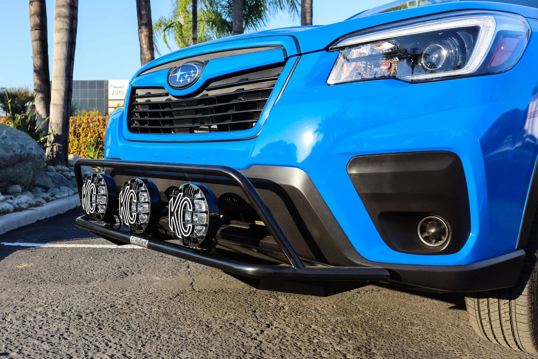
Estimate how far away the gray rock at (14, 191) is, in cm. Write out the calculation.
Endpoints: (6, 190), (21, 190)
Real span ~ 20.5 cm
Apparent span = 21 - 6 = 15 px
Focal length ~ 460 px
Depth = focal length * real span / apparent span = 460 * 20.5 / 15 = 628.7 cm
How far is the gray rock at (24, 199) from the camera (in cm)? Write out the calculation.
Endpoints: (12, 199), (35, 202)
Real span ~ 29.8 cm
Apparent span = sqrt((35 - 12)**2 + (202 - 199)**2) = 23 px
Depth = focal length * real span / apparent span = 460 * 29.8 / 23 = 596.0 cm
